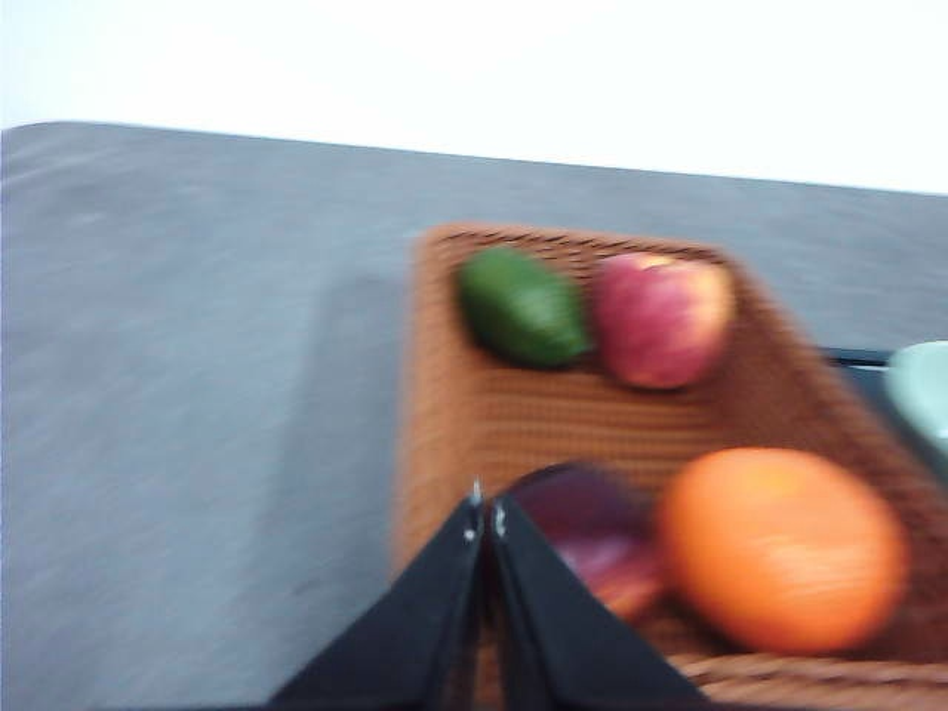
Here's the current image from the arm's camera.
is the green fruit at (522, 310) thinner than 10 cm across Yep.
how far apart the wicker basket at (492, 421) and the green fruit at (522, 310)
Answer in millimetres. 61 mm.
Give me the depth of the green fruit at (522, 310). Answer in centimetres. 35.3 cm.
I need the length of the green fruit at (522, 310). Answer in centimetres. 8.2 cm.
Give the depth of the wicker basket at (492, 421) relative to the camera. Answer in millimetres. 340 mm.
